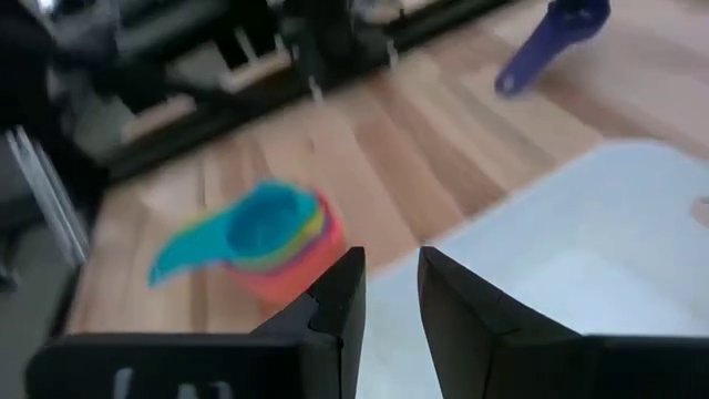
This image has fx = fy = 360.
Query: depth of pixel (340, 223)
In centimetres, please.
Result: The picture puts pixel (340, 223) at a depth of 31 cm.
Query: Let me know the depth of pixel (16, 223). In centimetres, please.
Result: Pixel (16, 223) is at a depth of 45 cm.
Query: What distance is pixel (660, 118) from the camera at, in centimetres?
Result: The distance between the lens and pixel (660, 118) is 28 cm.
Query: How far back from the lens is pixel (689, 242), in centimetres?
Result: Pixel (689, 242) appears at a camera distance of 17 cm.
